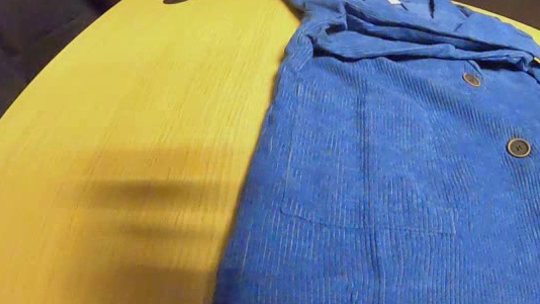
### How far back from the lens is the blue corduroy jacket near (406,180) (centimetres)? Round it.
22

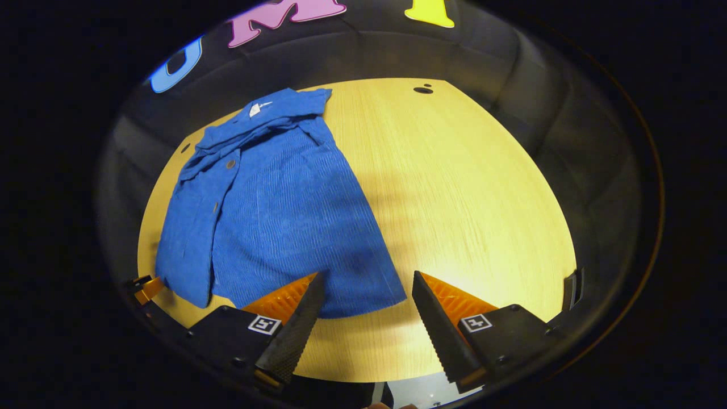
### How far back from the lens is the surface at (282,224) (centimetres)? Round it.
19

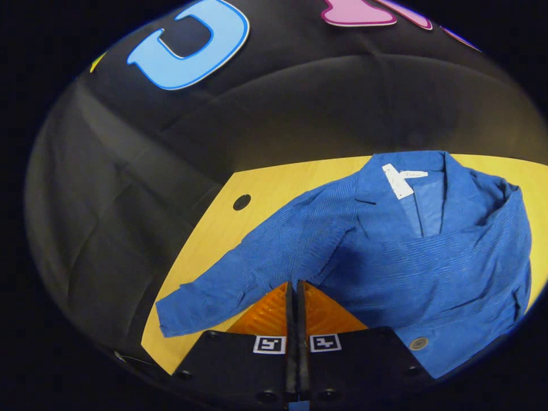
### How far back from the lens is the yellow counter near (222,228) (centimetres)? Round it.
42

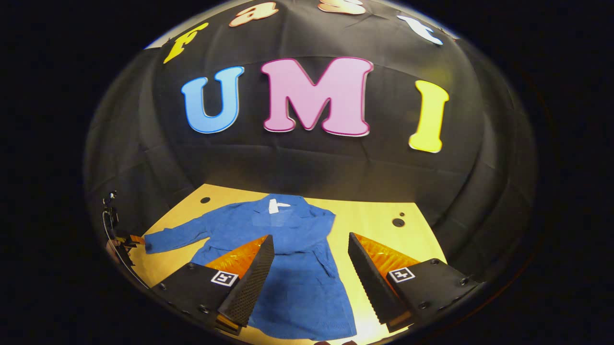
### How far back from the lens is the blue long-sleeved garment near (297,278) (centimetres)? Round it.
30

